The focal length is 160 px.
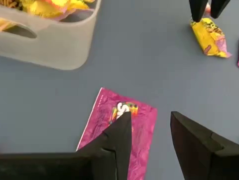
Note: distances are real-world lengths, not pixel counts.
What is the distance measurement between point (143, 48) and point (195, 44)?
0.301ft

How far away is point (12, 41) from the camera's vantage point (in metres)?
0.15

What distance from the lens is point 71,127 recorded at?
0.17 meters

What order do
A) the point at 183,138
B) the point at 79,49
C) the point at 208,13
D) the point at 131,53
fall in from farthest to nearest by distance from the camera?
the point at 208,13, the point at 131,53, the point at 79,49, the point at 183,138

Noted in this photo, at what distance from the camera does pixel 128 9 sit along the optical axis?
0.787 ft

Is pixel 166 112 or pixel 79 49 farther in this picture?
pixel 166 112

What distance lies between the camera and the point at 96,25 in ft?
0.71

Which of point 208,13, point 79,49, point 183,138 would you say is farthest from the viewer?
point 208,13

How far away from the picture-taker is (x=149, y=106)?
0.621 feet

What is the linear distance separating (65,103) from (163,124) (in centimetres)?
11.1

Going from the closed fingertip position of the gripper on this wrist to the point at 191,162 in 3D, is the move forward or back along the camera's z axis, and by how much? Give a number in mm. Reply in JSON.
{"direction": "back", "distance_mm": 37}

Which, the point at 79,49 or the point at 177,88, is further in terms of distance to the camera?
the point at 177,88

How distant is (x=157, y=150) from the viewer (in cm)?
17.3

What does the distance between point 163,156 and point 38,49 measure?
0.17 m

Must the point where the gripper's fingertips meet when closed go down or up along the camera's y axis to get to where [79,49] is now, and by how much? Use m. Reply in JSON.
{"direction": "up", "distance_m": 0.057}

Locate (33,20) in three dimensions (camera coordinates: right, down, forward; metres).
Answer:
(-0.059, -0.048, 0.118)

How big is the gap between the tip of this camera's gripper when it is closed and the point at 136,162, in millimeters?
78

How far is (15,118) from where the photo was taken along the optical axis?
6.25 inches

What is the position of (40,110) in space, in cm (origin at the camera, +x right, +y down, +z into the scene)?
(-7.7, 2.0, 16.6)

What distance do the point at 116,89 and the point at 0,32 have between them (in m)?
0.12

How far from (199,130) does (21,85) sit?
16.9 centimetres

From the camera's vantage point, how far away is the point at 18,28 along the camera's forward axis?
18.2 cm

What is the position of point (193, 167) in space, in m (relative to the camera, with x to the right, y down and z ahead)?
(0.033, 0.035, 0.069)

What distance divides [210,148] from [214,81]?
0.660 ft

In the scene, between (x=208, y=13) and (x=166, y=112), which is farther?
(x=208, y=13)

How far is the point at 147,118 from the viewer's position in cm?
18.3

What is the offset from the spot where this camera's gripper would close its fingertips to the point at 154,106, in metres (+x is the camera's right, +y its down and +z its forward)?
(0.020, 0.000, 0.085)
